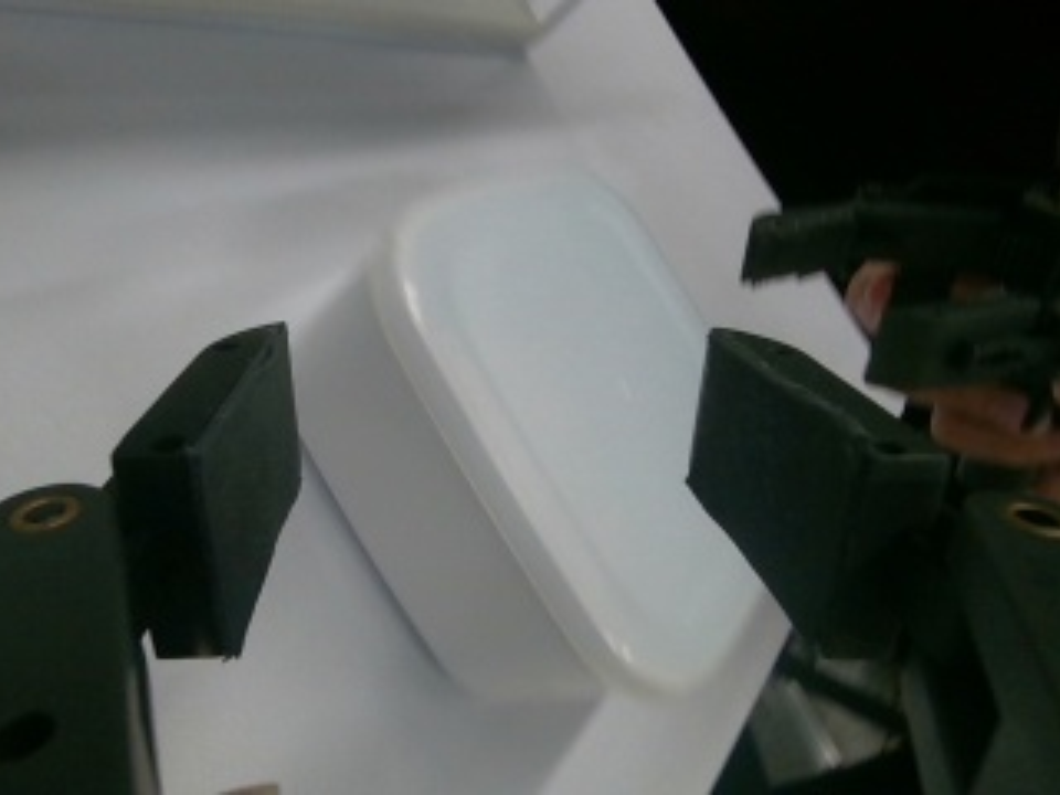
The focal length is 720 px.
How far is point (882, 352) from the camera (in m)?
0.19
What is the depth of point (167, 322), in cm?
17.8
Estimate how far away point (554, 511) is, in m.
0.15
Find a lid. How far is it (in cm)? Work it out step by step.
Location: (534, 313)
Endpoints: (461, 194), (731, 646)
Apparent span = √((731 − 461)² + (646 − 194)²) = 527 px
Actual span ≈ 12.2 cm
Depth = focal length × actual span / apparent span = 720 × 12.2 / 527 = 16.7 cm
